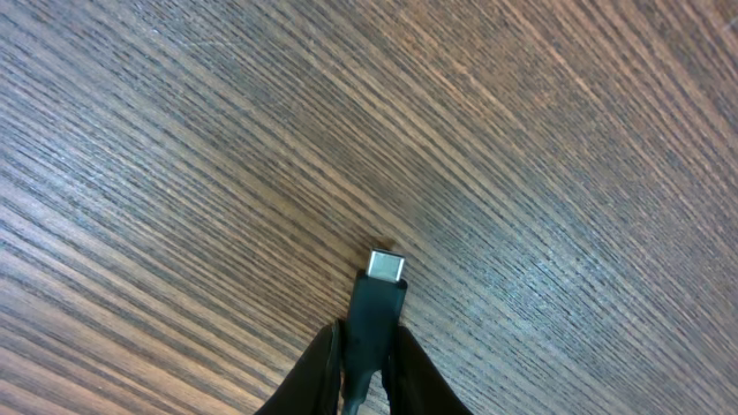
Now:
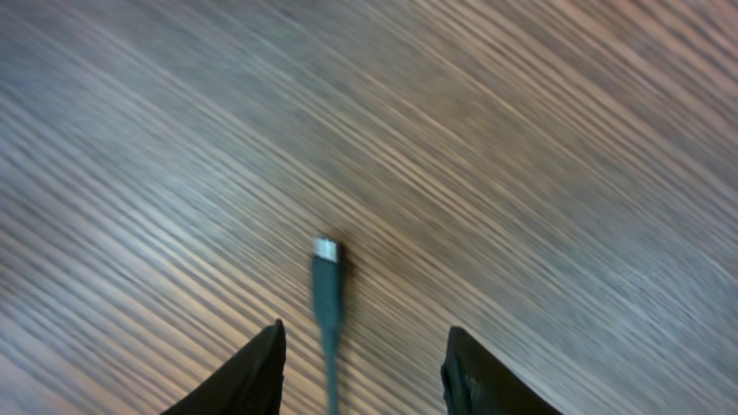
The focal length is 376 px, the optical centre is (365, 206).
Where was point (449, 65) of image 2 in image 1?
[516, 19]
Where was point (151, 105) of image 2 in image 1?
[31, 24]
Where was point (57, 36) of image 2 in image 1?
out of view
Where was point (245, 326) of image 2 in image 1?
[186, 370]
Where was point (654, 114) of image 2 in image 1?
[731, 108]
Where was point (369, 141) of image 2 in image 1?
[397, 114]
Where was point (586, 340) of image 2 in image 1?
[614, 360]
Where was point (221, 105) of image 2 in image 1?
[168, 39]
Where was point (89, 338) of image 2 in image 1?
out of view
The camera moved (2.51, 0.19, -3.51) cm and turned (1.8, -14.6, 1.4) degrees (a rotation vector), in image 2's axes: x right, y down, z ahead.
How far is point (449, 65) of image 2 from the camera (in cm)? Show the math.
Same point in image 1: (516, 19)
Lens distortion: small
With the camera's turn undone = (516, 19) rotated by (-1.8, 14.6, -1.4) degrees = (634, 2)
Disparity in x = 634 - 449 = 185 px
Pixels from centre = 634 - 365 = 269 px
Depth = (focal length × move right - pixels from centre × move ahead) / disparity = (376 × 2.51 - 269 × (-3.51)) / 185 = (943.76 - (-944.19)) / 185 = 1887.95 / 185 = 10.2 cm
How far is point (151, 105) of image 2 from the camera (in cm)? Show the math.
Same point in image 1: (31, 24)
Lens distortion: small
With the camera's turn undone = (31, 24) rotated by (-1.8, 14.6, -1.4) degrees = (173, 72)
Disparity in y = 72 - 105 = -33 px
Pixels from centre = 72 - 206 = -134 px
Depth = (focal length × move down - pixels from centre × move ahead) / disparity = (376 × 0.19 - (-134) × (-3.51)) / (-33) = (71.44 - 470.34) / (-33) = -398.9 / (-33) = 12.1 cm
